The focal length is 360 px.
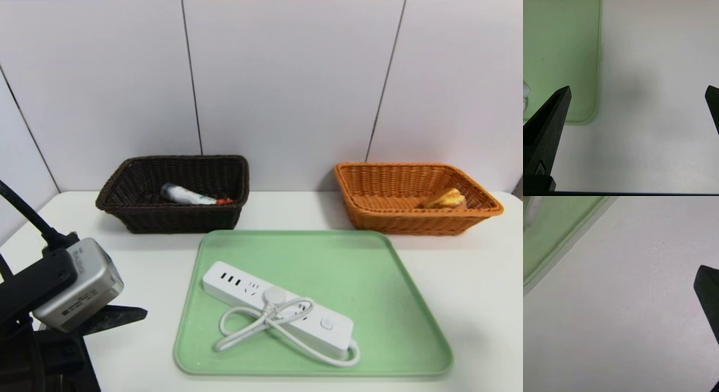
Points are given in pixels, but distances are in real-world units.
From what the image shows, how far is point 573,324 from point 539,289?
0.04 meters

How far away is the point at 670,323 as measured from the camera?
0.874 ft

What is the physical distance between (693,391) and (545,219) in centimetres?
15.9

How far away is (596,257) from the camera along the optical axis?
10.37 inches

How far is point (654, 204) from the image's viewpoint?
282 mm

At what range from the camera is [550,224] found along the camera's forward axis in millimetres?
258

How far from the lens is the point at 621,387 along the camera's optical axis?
249 mm

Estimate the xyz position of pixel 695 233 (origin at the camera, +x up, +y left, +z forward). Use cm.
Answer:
(4.5, -5.3, 28.5)

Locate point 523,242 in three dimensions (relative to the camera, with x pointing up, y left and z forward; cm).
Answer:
(3.7, 7.1, 25.0)

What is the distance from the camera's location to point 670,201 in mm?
286

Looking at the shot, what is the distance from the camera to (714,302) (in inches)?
4.61

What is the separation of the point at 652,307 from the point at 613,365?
0.05m

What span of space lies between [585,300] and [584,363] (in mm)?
44

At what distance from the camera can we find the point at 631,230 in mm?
274

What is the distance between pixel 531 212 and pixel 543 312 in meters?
0.07

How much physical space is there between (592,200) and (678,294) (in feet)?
0.30

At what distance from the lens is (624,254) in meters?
0.27

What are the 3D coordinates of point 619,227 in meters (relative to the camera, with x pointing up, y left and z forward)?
(0.050, 0.002, 0.272)
